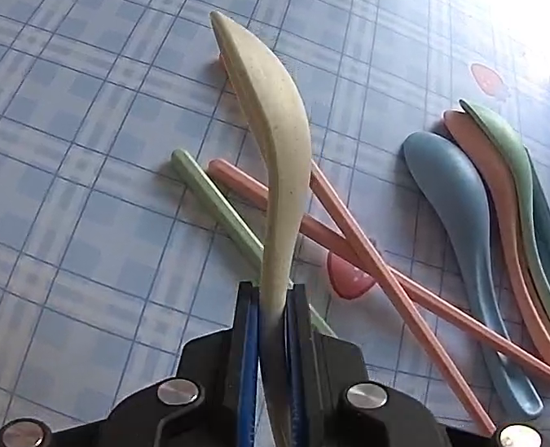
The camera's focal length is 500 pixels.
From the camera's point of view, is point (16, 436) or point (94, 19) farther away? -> point (94, 19)
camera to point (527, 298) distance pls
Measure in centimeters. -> 21.5 cm
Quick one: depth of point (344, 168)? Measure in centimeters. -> 22.3 cm
